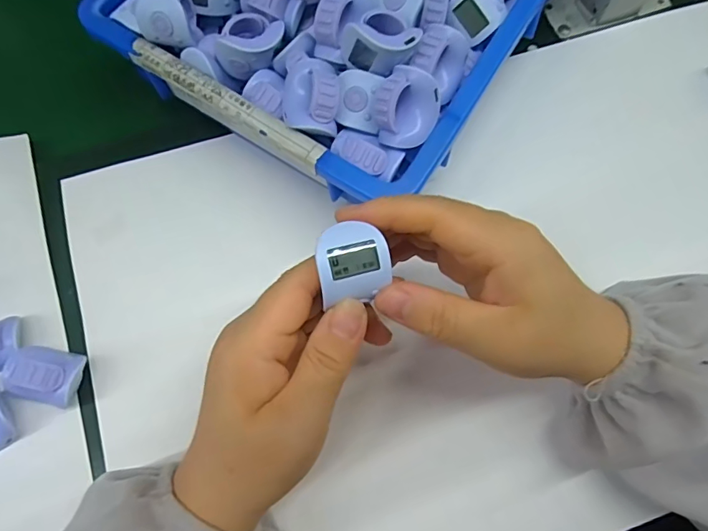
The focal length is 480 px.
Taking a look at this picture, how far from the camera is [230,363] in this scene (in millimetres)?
195

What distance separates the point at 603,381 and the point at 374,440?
126 mm

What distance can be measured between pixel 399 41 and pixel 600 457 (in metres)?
0.231

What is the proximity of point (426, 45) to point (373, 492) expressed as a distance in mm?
250

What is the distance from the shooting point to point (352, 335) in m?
0.200

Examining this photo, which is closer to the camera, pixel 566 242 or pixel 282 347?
pixel 282 347

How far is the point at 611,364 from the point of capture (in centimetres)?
21.5

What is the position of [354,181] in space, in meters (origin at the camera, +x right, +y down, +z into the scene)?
(0.000, -0.045, 0.256)

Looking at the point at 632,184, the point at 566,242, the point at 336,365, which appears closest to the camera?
the point at 336,365

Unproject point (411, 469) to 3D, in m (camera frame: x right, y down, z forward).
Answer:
(0.033, 0.117, 0.274)

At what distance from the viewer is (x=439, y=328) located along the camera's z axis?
7.78 inches

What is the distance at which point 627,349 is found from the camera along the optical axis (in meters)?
0.215

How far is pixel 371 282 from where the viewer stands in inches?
7.90

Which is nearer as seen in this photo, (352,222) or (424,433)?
(352,222)

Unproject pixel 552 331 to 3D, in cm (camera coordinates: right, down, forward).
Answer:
(8.5, 2.8, 20.4)

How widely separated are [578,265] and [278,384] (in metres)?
0.438

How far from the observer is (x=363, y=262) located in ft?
0.654

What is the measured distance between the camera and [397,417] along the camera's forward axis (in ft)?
0.916

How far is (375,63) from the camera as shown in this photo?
0.260 metres

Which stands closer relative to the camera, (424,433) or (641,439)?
(641,439)

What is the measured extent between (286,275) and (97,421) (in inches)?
6.39

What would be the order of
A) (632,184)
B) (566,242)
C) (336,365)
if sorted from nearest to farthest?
1. (336,365)
2. (632,184)
3. (566,242)
